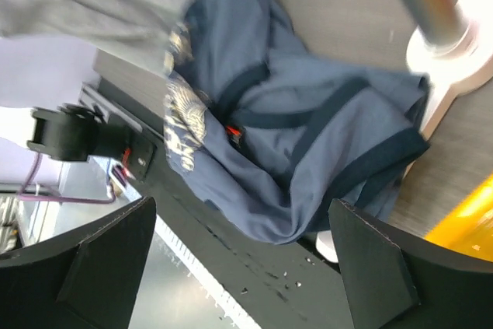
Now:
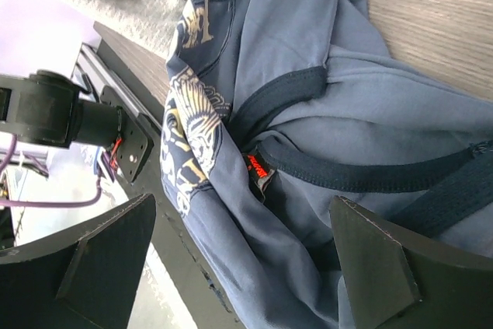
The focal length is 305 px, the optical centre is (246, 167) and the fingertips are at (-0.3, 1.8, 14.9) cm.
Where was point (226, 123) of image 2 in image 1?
[210, 108]
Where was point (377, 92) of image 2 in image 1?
[296, 70]
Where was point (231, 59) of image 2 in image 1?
[207, 67]
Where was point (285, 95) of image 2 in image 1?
[243, 82]
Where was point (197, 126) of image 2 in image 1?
[193, 112]
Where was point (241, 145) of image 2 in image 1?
[222, 120]
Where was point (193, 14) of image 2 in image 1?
[179, 42]
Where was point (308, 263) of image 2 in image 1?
[272, 182]
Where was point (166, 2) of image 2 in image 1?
[159, 37]
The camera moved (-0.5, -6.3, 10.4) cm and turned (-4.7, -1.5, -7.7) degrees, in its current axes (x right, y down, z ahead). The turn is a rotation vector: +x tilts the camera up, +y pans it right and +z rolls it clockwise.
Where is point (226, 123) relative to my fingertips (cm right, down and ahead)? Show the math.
Same point in image 1: (210, 108)
Lens distortion: small
Without the rotation = (210, 108) rotated by (4.7, 1.5, 7.7) degrees = (227, 78)
Disparity in y = 78 − 123 = -45 px
Pixels from centre = 78 − 167 = -89 px
Depth = (focal length × move down − pixels from centre × move ahead) ÷ disparity = (305 × (-6.3) − (-89) × 10.4) ÷ (-45) = (-1921.5 − (-925.6)) ÷ (-45) = -995.9 ÷ (-45) = 22.1 cm
Right of the camera = (x − centre x) × depth ÷ focal length = (226 − 246) × 22.1 ÷ 305 = -1.4 cm
Down from the camera = (y − centre y) × depth ÷ focal length = (123 − 167) × 22.1 ÷ 305 = -3.2 cm
Offset = (right, down, depth) − fingertips = (-1.4, -3.2, 22.1) − (-0.3, 1.8, 14.9) = (-1.1, -5.0, 7.2) cm
Would closing now pinch that exact spot? no
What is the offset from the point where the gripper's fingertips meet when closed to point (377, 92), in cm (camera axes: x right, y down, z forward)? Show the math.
Same point in image 1: (296, 70)
Lens distortion: small
Without the rotation = (296, 70) rotated by (4.7, 1.5, 7.7) degrees = (321, 50)
Disparity in x = 321 − 377 = -56 px
Pixels from centre = 321 − 246 = 75 px
Depth = (focal length × move right − pixels from centre × move ahead) ÷ disparity = (305 × (-0.5) − 75 × 10.4) ÷ (-56) = (-152.5 − 780) ÷ (-56) = -932.5 ÷ (-56) = 16.7 cm
Right of the camera = (x − centre x) × depth ÷ focal length = (377 − 246) × 16.7 ÷ 305 = 7.2 cm
Down from the camera = (y − centre y) × depth ÷ focal length = (92 − 167) × 16.7 ÷ 305 = -4.1 cm
Offset = (right, down, depth) − fingertips = (7.2, -4.1, 16.7) − (-0.3, 1.8, 14.9) = (7.5, -5.9, 1.8) cm
Would closing now pinch that exact spot? no
